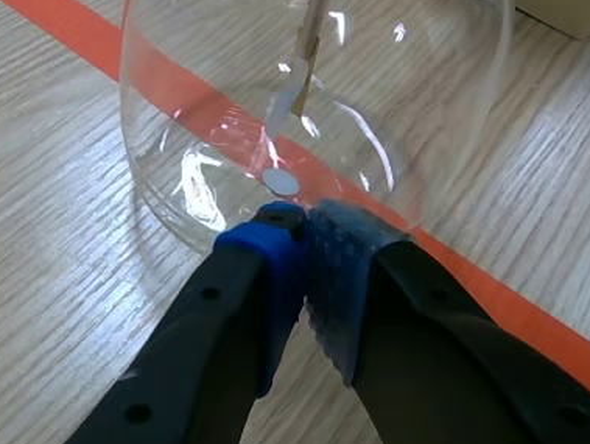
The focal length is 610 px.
For my depth test, please say which of point 318,134 and point 321,218 is the farther object.
point 318,134

For my depth test, please say which of point 209,287 and point 573,298 is the farther object.
point 573,298

For my depth test, please say which of point 47,84 and point 397,42 is the farther object.
point 397,42

40 cm — is point 526,288 closer than that to the camera? Return a boolean.
true

